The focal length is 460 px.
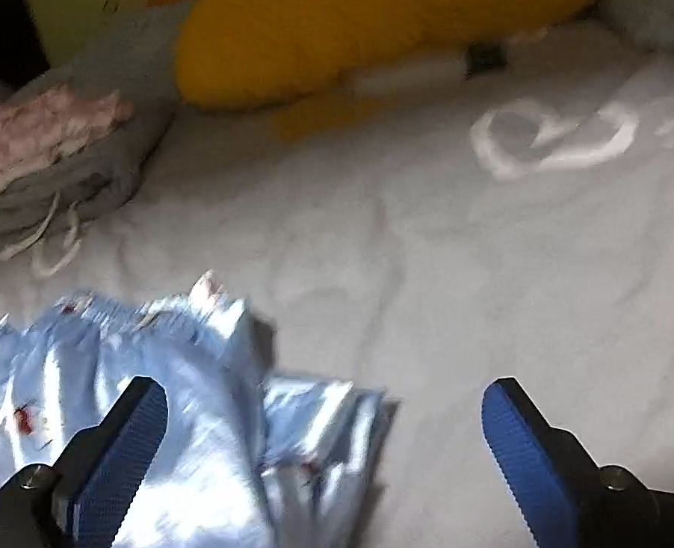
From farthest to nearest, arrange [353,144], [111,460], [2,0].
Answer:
[2,0] → [353,144] → [111,460]

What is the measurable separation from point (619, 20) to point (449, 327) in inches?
20.66

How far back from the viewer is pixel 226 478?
0.14 m

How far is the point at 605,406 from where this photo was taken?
0.16 meters

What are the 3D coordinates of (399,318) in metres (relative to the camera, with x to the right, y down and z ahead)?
(0.032, 0.022, 0.231)

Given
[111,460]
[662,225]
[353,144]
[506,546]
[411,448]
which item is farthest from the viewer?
[353,144]

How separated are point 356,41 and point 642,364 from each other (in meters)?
0.43

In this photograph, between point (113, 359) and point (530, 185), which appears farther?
point (530, 185)

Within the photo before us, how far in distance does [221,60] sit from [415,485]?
1.552ft

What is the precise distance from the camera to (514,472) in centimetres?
9.2

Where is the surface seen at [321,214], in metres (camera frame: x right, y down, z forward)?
(-0.011, -0.042, 0.323)

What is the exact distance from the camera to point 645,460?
5.37 inches

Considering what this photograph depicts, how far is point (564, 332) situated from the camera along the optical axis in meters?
0.19

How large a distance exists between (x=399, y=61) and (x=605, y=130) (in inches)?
10.46

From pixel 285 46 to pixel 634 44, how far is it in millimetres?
420

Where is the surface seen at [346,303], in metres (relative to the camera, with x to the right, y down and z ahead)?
(0.005, 0.016, 0.251)

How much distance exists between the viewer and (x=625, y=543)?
0.178 feet

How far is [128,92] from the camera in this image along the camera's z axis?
0.73 m

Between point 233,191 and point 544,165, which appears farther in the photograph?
point 233,191

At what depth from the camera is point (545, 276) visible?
218mm

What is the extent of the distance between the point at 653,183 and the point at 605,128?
7.2cm

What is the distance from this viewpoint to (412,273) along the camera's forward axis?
0.25 metres
